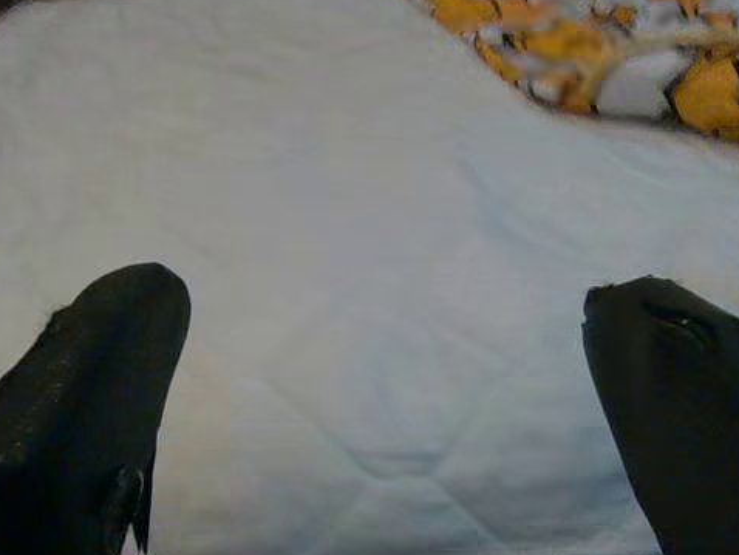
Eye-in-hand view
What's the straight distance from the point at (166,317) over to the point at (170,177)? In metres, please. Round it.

0.52 metres

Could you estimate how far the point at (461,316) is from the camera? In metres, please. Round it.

0.42 metres

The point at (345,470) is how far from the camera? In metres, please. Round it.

0.36 metres

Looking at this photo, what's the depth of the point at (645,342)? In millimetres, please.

86 millimetres

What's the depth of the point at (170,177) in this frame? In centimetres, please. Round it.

58 centimetres

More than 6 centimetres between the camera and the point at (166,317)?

Yep

